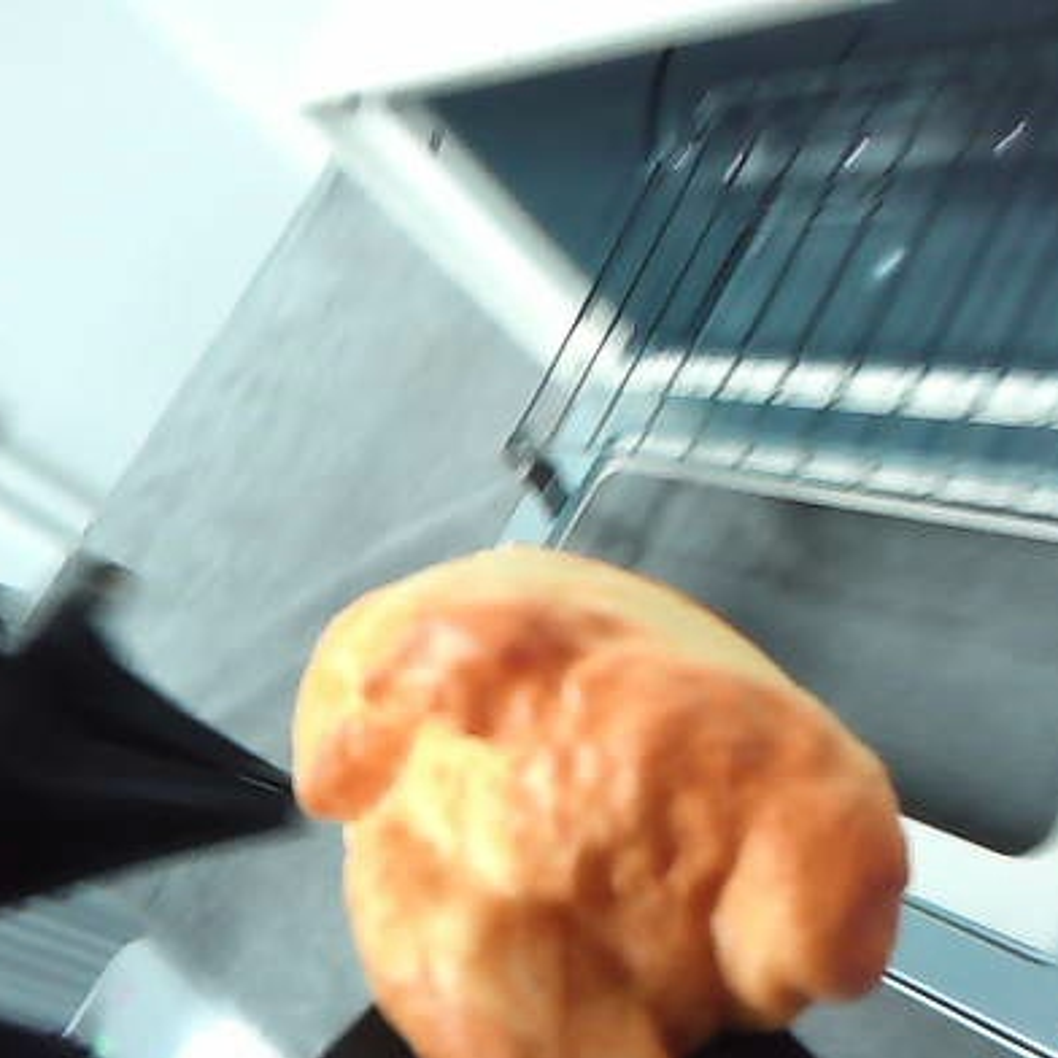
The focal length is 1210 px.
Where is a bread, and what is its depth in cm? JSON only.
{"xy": [576, 838], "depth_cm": 8.3}
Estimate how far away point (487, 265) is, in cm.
44.9
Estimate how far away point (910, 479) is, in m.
0.384
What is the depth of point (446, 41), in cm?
33.4
